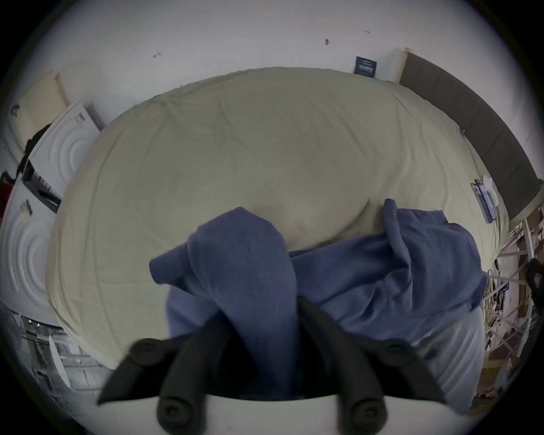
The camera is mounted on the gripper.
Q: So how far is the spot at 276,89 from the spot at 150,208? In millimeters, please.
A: Around 457 mm.
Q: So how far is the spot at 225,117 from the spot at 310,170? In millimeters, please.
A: Around 234 mm.
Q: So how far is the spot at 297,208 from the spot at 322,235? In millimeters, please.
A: Around 44 mm.
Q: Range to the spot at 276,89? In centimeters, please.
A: The depth is 38.2 cm.
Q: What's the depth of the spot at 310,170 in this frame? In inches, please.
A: Roughly 8.5 in from the viewpoint.
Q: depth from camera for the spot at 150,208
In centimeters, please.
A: That's 20.2 cm.
